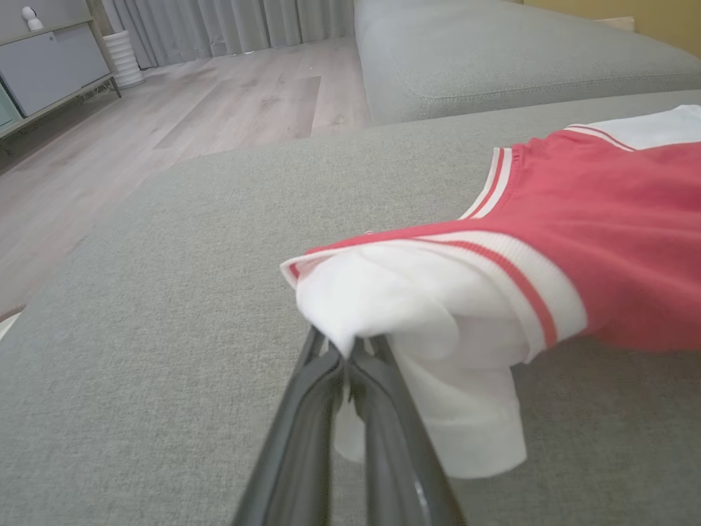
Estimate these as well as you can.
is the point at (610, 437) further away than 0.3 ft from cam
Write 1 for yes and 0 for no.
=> 1
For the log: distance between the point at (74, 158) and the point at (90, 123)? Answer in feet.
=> 2.0 ft
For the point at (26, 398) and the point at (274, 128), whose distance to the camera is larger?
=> the point at (274, 128)
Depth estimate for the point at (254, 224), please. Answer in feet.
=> 0.9 ft
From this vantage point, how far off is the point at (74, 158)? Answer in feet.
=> 5.5 ft
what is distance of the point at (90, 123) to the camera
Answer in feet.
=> 6.9 ft
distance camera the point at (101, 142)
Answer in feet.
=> 5.9 ft
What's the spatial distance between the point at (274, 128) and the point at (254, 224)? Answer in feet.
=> 4.8 ft
